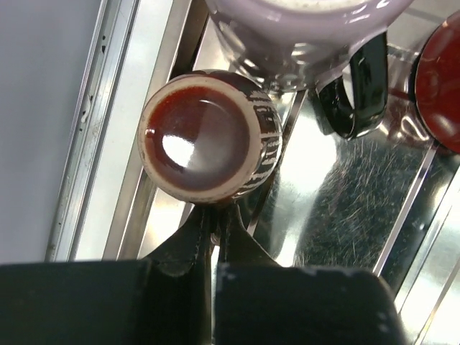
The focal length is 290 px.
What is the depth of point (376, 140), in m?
0.17
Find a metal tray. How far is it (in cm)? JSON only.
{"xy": [345, 180], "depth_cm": 17.8}
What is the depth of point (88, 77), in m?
0.20
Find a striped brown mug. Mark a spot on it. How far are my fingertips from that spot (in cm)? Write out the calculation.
Where the fingertips would meet: at (219, 209), depth ≈ 14.9 cm
Striped brown mug: at (202, 144), depth ≈ 9.7 cm
Ahead = object depth − fingertip depth = 9.7 − 14.9 = -5.2 cm
Right of the fingertips ≈ -0.4 cm
Down from the fingertips ≈ -2.8 cm
Straight-line distance = √(ahead² + right² + down²) = √((-5.2)² + (-0.4)² + (-2.8)²) = 5.9 cm
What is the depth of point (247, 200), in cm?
18.6
